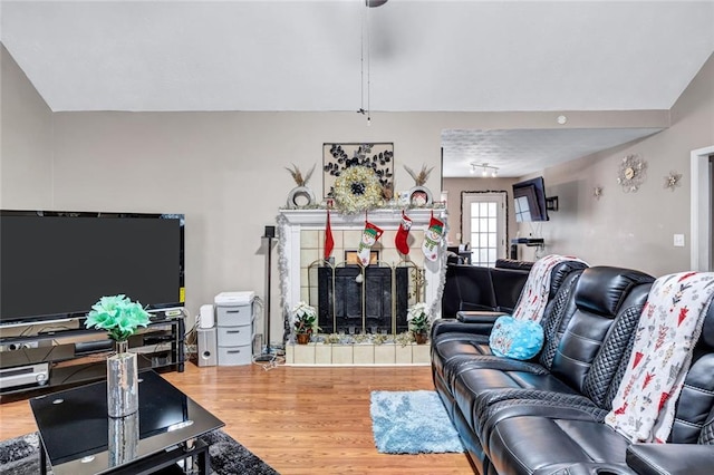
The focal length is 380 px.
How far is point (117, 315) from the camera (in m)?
1.759
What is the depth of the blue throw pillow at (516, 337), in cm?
238.5
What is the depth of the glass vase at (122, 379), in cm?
169.9
